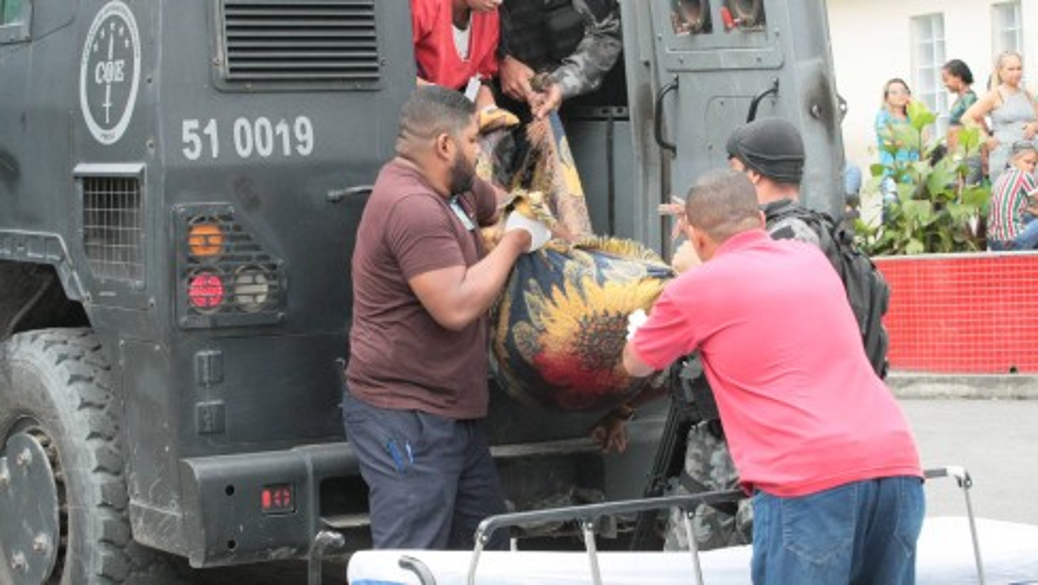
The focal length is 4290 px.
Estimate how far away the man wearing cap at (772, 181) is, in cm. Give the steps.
Opposite edges: (760, 119), (781, 237)
Real size ≈ 32.7 cm
Size in the image = √((781 − 760)² + (237 − 119)²) = 120 px
Distance = focal length × real size ÷ size in the image = 4290 × 32.7 ÷ 120 = 1169.0 cm
